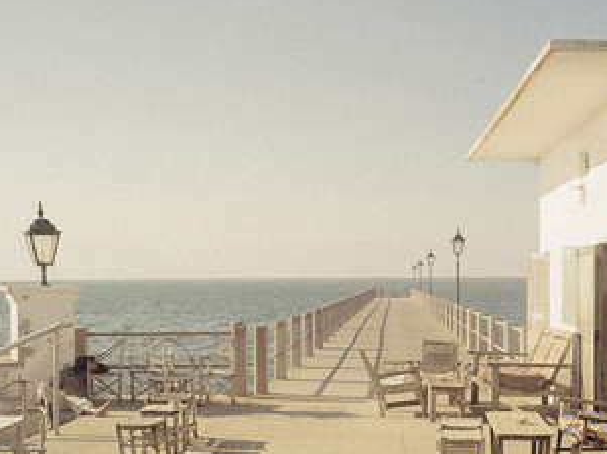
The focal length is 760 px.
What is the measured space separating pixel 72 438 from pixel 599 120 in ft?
22.9

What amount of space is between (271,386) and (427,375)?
336 centimetres

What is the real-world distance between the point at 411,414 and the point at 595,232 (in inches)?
133

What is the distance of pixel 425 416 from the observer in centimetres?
965

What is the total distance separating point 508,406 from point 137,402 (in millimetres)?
5175

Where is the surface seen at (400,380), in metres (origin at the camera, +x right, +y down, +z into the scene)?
(1.42, 2.24, 10.79)

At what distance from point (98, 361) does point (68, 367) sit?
1.40 feet

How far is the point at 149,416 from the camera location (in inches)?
284

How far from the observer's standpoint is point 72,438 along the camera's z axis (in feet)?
28.1

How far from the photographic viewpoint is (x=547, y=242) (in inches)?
467

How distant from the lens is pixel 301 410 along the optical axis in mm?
10162

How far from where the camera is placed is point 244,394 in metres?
11.3

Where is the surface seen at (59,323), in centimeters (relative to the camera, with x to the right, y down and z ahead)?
(-311, 129, 1017)

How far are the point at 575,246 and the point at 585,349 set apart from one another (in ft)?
6.20

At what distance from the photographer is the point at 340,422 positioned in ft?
30.5

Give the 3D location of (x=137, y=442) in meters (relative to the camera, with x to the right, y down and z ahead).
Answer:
(-1.79, 2.37, 8.30)

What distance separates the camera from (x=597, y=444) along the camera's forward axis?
660 centimetres

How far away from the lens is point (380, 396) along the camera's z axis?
9975 millimetres
